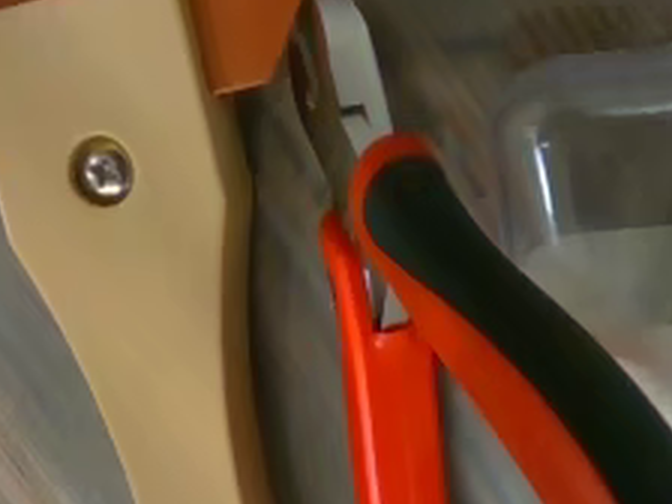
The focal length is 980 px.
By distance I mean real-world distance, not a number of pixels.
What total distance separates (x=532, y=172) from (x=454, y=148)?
1.5cm

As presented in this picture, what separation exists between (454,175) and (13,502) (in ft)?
0.321

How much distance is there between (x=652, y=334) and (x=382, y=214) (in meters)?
0.034

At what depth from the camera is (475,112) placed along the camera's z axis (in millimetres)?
146

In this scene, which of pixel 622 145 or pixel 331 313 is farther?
pixel 331 313

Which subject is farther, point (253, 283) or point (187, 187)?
point (253, 283)

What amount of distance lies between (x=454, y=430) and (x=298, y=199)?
0.145 feet

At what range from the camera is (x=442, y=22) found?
0.476 ft

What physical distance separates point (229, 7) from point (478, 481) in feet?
0.271

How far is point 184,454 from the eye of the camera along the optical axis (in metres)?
0.143

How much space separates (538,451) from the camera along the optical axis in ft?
0.299

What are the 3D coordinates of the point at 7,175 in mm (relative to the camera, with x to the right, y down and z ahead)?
(-47, -11, 139)

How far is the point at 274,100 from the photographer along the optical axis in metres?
0.149

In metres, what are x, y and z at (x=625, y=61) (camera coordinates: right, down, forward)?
(0.039, -0.026, 0.137)

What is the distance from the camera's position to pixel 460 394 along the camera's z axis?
154 mm

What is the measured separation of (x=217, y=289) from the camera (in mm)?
137

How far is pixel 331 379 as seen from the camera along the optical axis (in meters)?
0.157

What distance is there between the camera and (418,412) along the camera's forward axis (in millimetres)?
140

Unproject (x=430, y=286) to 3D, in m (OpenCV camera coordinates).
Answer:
(0.010, 0.004, 0.104)

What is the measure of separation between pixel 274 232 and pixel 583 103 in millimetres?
50

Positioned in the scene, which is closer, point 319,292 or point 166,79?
point 166,79
